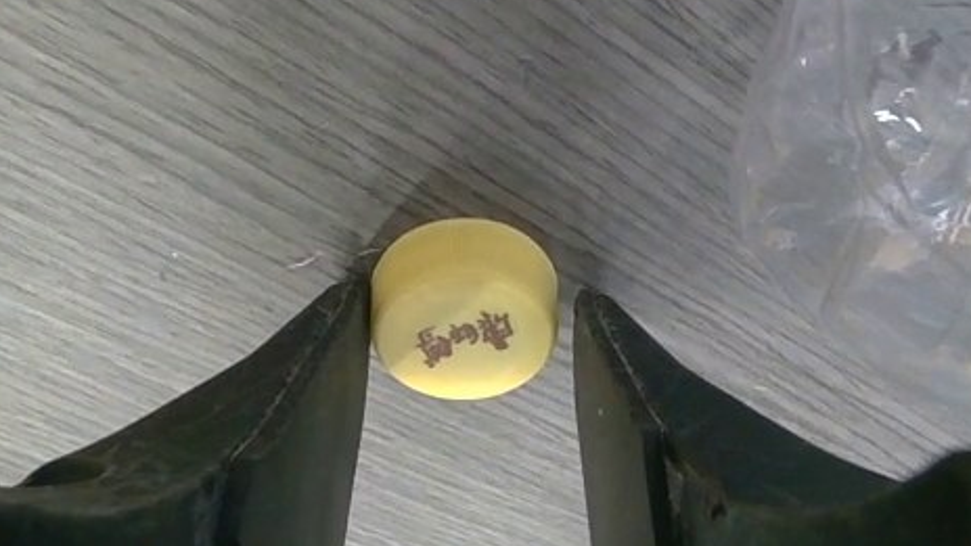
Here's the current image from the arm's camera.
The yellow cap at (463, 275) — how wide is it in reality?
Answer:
about 28 mm
